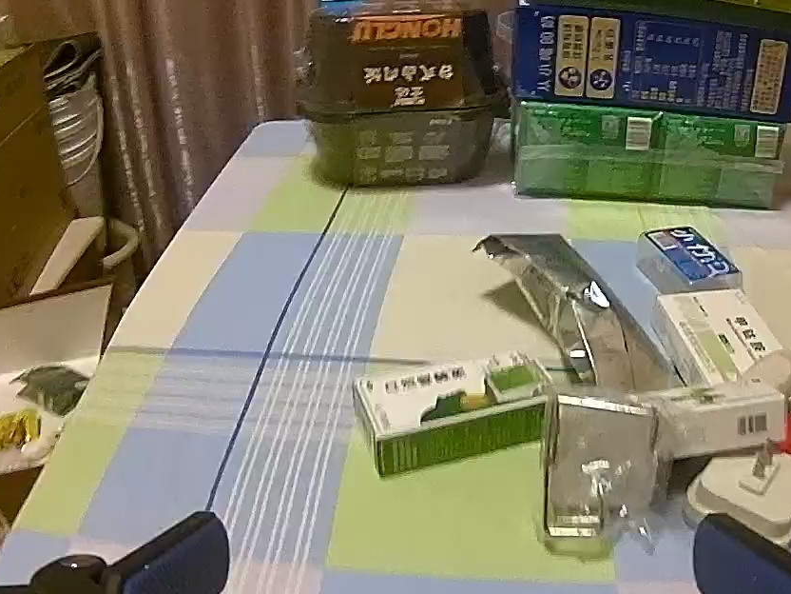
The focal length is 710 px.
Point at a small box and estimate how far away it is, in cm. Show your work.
Position in the image: (457, 408)
Opposite edges: (366, 429), (550, 385)
Size in pixels = √((550 - 366)² + (429 - 385)²) = 189 px
Real size ≈ 11.1 cm
Depth = focal length × real size / size in pixels = 710 × 11.1 / 189 = 41.7 cm
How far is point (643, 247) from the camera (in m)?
0.56
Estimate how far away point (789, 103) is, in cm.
60.6
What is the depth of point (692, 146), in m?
0.63
